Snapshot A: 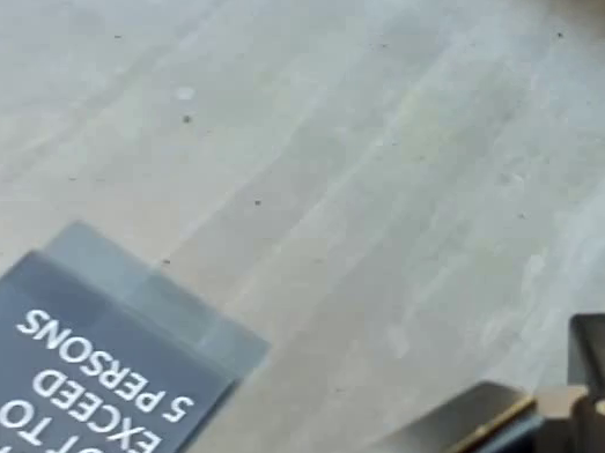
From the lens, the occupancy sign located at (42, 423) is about 54.1 cm away.
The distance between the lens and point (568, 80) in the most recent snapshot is 74.6 cm.
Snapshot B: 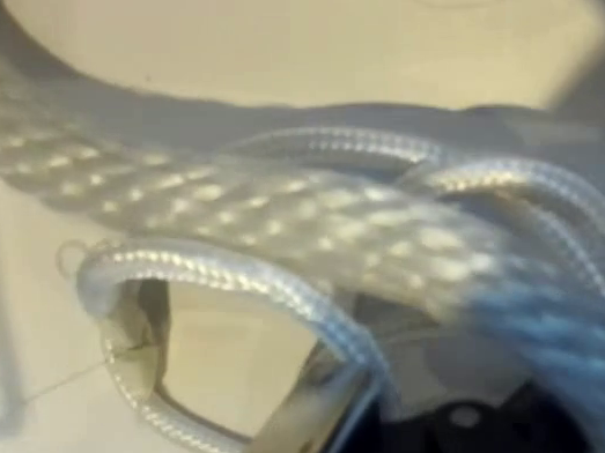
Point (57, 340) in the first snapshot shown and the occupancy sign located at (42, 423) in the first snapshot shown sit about 5.6 cm from each other.
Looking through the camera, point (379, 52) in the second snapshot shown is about 16.6 cm away.
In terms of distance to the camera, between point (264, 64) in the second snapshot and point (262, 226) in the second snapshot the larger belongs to point (264, 64) in the second snapshot.
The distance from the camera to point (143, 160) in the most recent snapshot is 15.4 cm.
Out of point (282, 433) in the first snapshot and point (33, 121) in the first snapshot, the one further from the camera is point (33, 121) in the first snapshot.
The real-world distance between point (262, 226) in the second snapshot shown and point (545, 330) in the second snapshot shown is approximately 5.0 cm.
